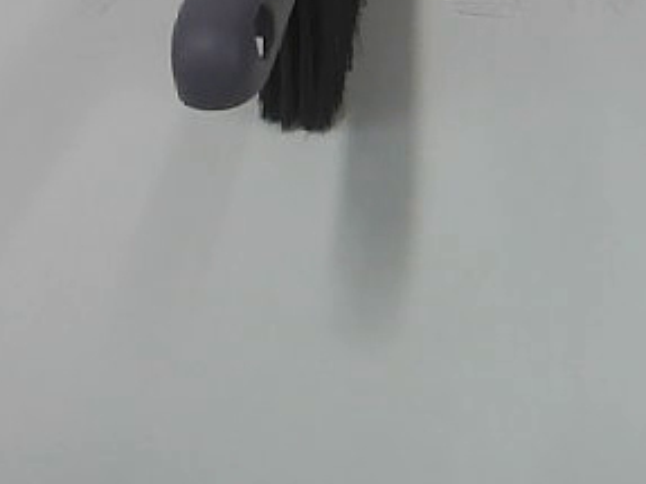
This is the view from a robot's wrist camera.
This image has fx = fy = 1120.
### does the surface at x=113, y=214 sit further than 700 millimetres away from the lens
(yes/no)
no

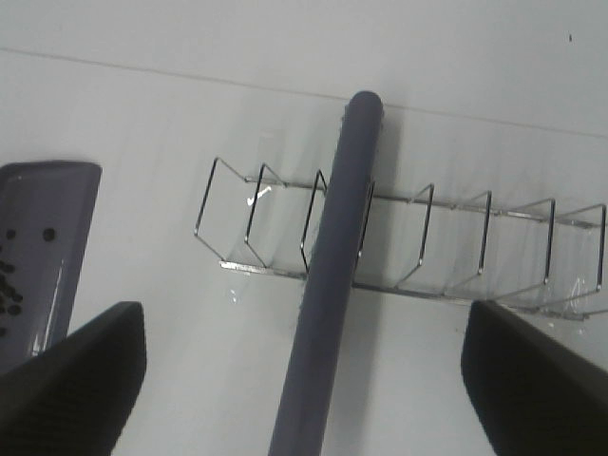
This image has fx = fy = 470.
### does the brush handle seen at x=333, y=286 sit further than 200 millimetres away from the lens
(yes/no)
yes

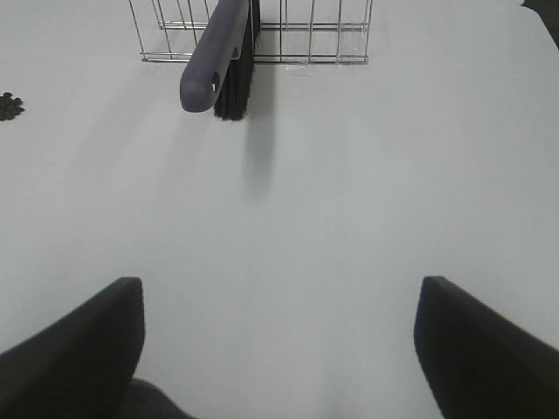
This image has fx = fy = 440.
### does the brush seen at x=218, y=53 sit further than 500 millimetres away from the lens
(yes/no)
no

